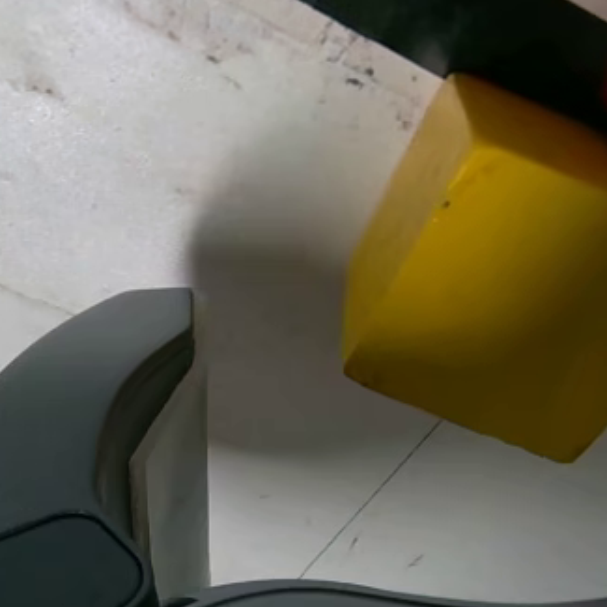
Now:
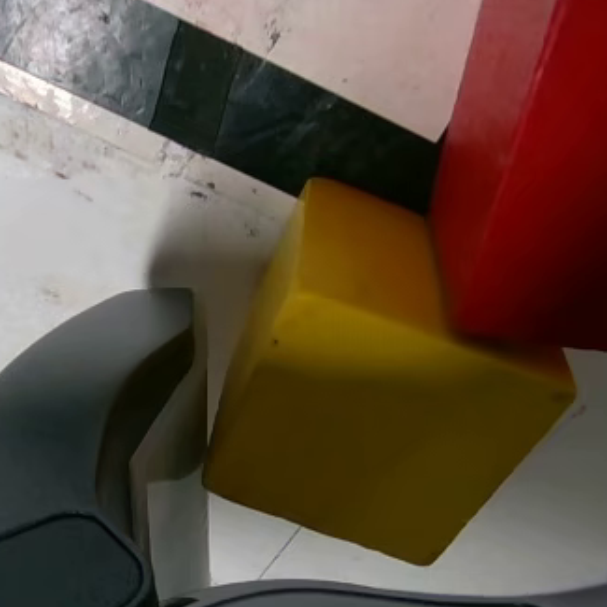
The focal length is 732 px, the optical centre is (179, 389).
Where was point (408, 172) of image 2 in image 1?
[578, 58]
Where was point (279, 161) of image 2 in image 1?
[443, 46]
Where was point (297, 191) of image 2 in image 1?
[459, 78]
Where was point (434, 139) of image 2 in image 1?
out of view
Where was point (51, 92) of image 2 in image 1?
out of view
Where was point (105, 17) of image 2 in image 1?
out of view
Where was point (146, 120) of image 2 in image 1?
out of view
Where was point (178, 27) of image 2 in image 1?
out of view
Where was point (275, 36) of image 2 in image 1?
out of view
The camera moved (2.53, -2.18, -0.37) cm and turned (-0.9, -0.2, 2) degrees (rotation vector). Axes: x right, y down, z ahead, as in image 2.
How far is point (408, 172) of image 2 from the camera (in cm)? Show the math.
Match in image 1: (578, 58)
Lens distortion: small
Without the rotation = (578, 58) rotated by (0.9, 0.2, -2) degrees = (572, 29)
Parallax in x = 572 - 408 = 164 px
Pixels from centre = 572 - 179 = 393 px
Depth = (focal length * move right - pixels from centre * move ahead) / parallax = (732 * 2.53 - 393 * (-0.37)) / 164 = (1851.96 - (-145.41)) / 164 = 1997.37 / 164 = 12.2 cm
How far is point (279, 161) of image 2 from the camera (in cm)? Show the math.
Match in image 1: (443, 46)
Lens distortion: small
Without the rotation = (443, 46) rotated by (0.9, 0.2, -2) degrees = (435, 22)
Parallax in x = 435 - 279 = 156 px
Pixels from centre = 435 - 179 = 256 px
Depth = (focal length * move right - pixels from centre * move ahead) / parallax = (732 * 2.53 - 256 * (-0.37)) / 156 = (1851.96 - (-94.72)) / 156 = 1946.68 / 156 = 12.5 cm
